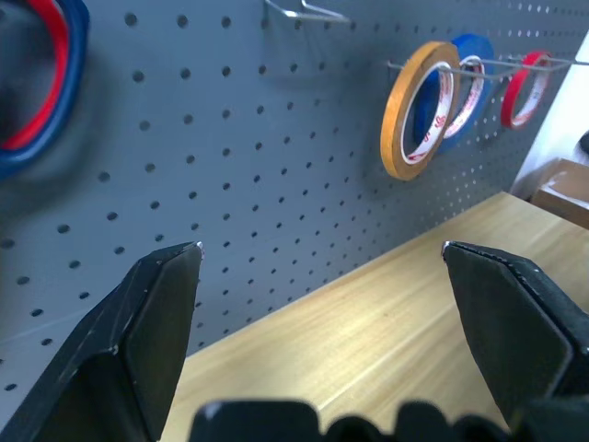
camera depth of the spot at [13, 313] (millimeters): 195
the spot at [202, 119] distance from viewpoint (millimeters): 205
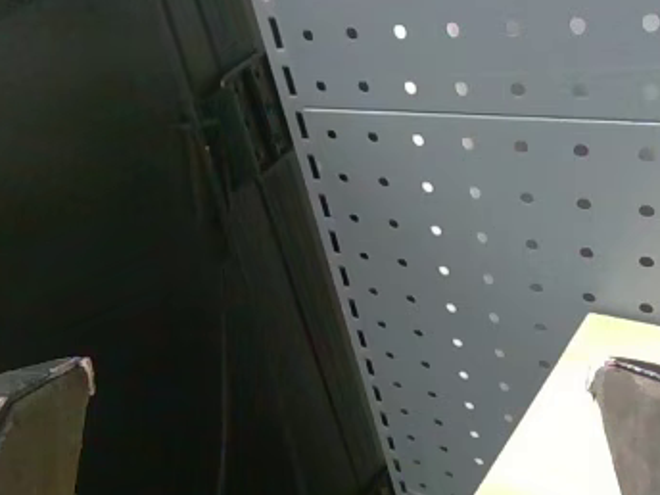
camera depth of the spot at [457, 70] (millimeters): 352
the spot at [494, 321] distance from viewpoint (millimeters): 434
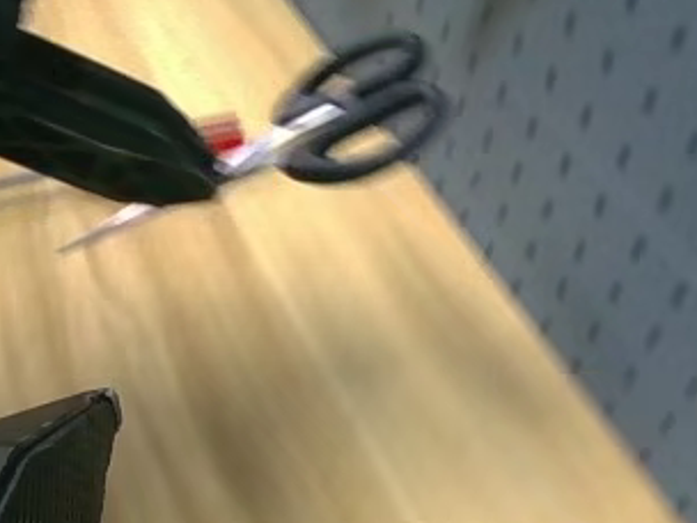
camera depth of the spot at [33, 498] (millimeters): 79
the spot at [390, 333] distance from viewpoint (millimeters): 394
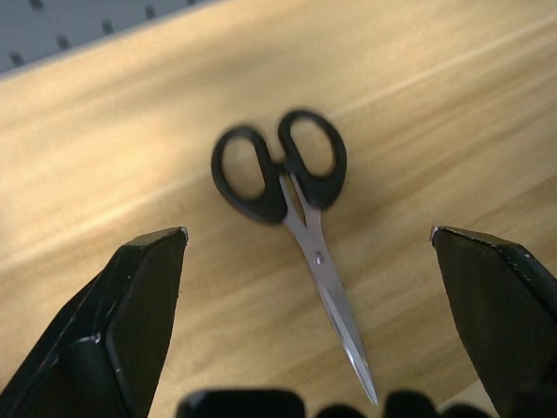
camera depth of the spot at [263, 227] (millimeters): 175
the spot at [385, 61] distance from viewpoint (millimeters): 205
